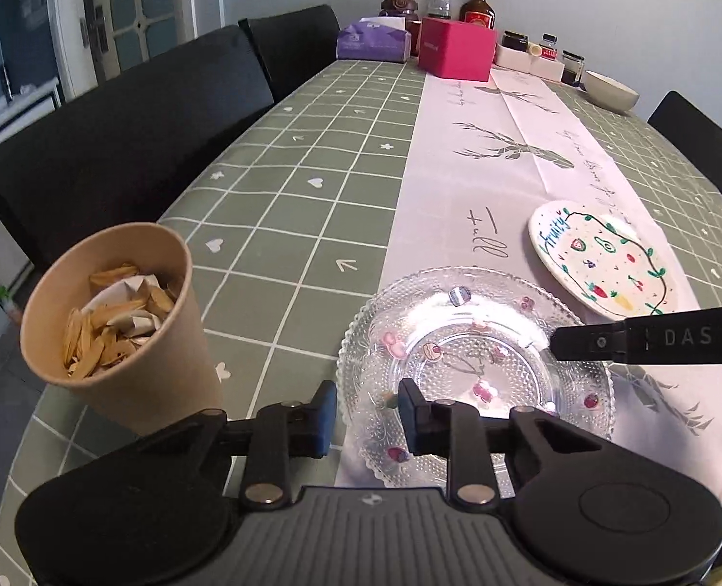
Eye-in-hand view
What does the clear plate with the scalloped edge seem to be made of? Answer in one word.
Glass

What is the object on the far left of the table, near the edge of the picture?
A tan cup holding shells

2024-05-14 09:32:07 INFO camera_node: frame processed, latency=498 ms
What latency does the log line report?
498 ms

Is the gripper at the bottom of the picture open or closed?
The gripper is open.

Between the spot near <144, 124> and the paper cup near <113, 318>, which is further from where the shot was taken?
the spot near <144, 124>

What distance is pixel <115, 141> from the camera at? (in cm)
Roughly 24.7 centimeters.

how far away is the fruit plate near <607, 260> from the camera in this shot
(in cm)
About 24.7 centimeters from the camera.

